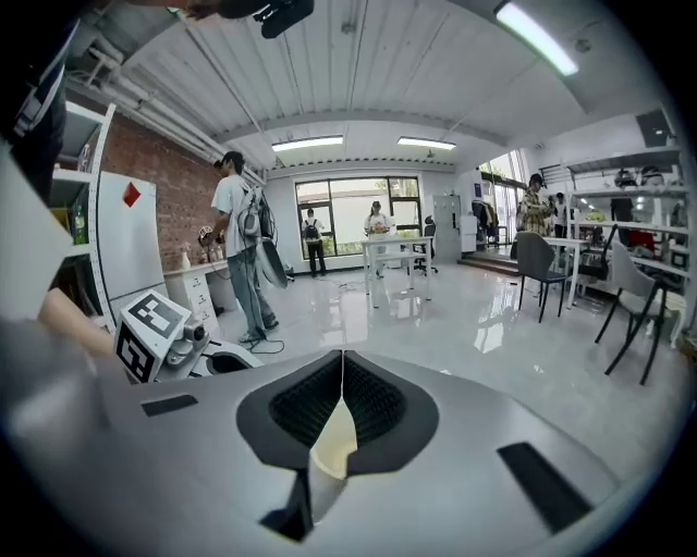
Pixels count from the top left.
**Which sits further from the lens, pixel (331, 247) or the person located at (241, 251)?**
Pixel (331, 247)

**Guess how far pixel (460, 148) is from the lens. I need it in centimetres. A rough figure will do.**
Roughly 286 centimetres

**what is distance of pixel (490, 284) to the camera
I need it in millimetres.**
Roughly 2129 millimetres

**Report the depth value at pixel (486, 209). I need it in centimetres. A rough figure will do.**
Roughly 377 centimetres

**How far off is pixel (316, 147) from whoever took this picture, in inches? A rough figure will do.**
Roughly 116 inches

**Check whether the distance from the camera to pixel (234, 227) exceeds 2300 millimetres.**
No

